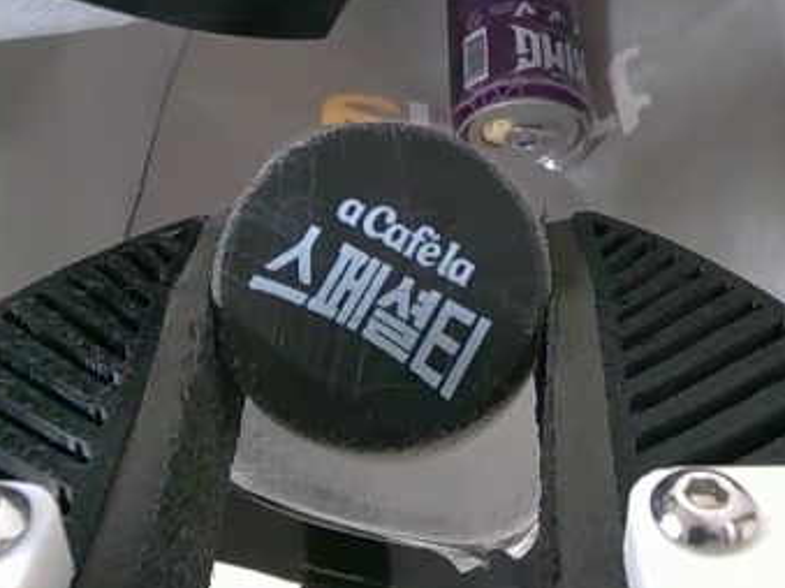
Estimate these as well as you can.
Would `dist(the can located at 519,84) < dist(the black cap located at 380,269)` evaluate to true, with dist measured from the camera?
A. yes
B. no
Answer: B.
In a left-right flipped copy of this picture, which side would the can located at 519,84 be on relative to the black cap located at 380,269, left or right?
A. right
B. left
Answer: B.
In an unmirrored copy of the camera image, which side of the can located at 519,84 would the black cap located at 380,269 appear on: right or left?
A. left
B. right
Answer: A.
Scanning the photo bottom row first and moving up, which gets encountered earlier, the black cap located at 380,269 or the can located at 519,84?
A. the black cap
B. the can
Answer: A.
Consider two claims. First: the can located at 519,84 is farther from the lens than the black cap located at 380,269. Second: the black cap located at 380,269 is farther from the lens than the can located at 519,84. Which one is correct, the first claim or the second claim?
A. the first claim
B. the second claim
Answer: A.
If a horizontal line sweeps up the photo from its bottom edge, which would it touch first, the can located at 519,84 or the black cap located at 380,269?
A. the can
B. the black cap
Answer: B.
